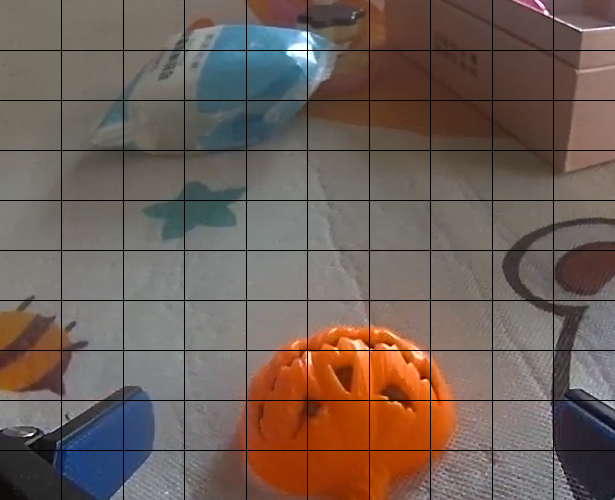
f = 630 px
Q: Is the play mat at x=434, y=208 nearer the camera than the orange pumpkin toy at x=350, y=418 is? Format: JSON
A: {"value": false}
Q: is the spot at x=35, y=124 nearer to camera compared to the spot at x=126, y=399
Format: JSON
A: {"value": false}
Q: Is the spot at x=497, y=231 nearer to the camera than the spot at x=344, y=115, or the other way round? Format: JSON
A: {"value": "spot at x=497, y=231"}
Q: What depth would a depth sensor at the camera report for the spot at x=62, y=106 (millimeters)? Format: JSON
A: {"value_mm": 372}
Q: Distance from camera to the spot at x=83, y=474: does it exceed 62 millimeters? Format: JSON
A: {"value": true}
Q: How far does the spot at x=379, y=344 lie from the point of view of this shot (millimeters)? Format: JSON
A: {"value_mm": 161}
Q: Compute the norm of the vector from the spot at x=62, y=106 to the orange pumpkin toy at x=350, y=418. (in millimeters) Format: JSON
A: {"value_mm": 308}
